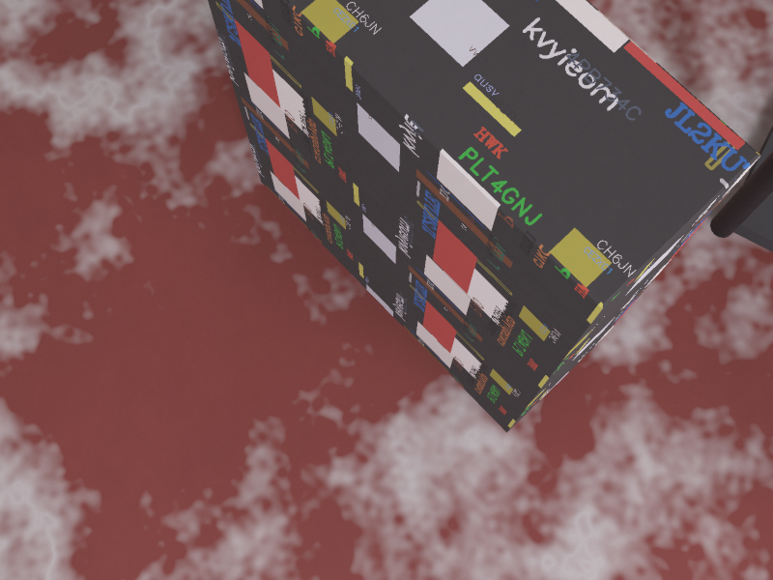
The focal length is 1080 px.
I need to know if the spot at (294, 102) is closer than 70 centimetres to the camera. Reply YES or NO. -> YES
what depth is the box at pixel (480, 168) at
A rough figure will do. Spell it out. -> Twenty-eight centimetres
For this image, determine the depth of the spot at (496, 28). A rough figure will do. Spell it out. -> Twenty-nine centimetres
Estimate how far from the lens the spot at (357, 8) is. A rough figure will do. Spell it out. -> Twenty-nine centimetres
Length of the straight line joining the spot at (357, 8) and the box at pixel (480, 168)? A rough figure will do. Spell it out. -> Six centimetres
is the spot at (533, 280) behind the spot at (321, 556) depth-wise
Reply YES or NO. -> NO
